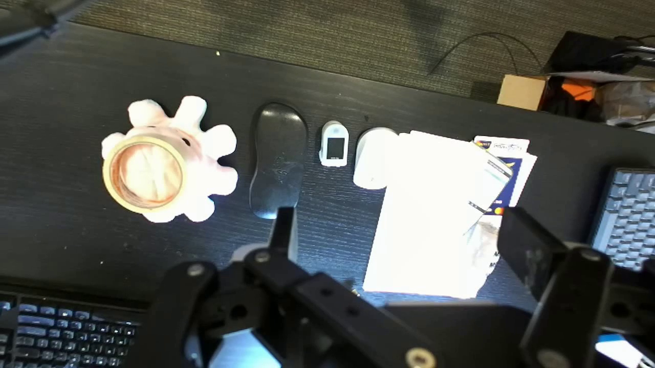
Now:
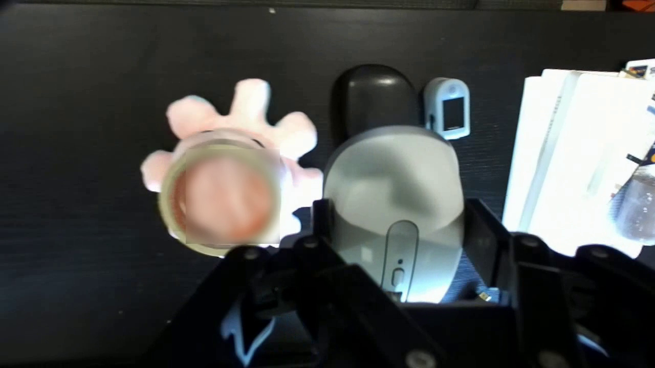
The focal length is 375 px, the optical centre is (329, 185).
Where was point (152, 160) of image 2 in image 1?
[111, 139]
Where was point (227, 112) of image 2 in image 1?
[173, 116]
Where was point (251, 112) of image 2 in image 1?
[189, 119]
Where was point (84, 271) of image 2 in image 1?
[45, 210]
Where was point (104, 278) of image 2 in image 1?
[59, 218]
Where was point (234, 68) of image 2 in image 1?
[186, 87]
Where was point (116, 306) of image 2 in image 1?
[64, 242]
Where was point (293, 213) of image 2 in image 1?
[209, 197]
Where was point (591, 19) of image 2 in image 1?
[451, 101]
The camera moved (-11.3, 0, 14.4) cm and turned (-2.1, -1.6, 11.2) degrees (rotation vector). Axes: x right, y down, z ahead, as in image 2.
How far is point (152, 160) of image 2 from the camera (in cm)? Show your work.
Match in image 1: (111, 139)
Lens distortion: small
With the camera's turn undone = (111, 139) rotated by (2.1, 1.6, -11.2) degrees = (118, 168)
Shift in x = 118 - 152 = -34 px
Pixels from centre = 118 - 329 = -211 px
Depth = (focal length × move right - pixels from centre × move ahead) / shift = (375 × (-11.3) - (-211) × 14.4) / (-34) = (-4237.5 - (-3038.4)) / (-34) = -1199.1 / (-34) = 35.3 cm
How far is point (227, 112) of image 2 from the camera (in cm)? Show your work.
Match in image 1: (173, 116)
Lens distortion: small
With the camera's turn undone = (173, 116) rotated by (2.1, 1.6, -11.2) degrees = (173, 133)
Shift in x = 173 - 227 = -54 px
Pixels from centre = 173 - 329 = -156 px
Depth = (focal length × move right - pixels from centre × move ahead) / shift = (375 × (-11.3) - (-156) × 14.4) / (-54) = (-4237.5 - (-2246.4)) / (-54) = -1991.1 / (-54) = 36.9 cm
